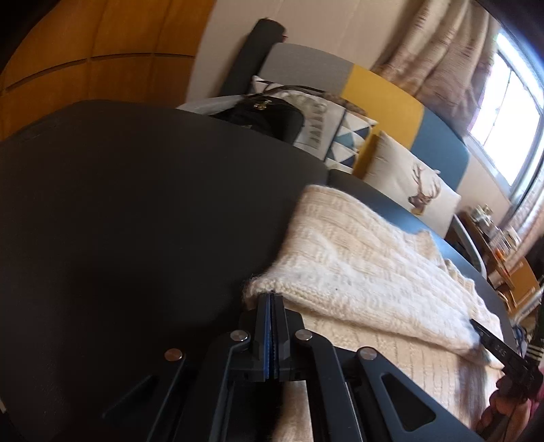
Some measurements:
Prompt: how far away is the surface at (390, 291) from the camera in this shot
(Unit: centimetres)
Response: 14.3 centimetres, roughly.

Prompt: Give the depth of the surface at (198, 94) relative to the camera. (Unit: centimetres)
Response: I'd say 106.5 centimetres.

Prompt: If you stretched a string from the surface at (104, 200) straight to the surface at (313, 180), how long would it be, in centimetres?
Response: Just about 27.8 centimetres.

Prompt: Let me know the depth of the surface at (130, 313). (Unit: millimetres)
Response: It's about 105 millimetres away.

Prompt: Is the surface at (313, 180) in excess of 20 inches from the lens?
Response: no

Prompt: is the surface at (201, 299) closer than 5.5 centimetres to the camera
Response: no

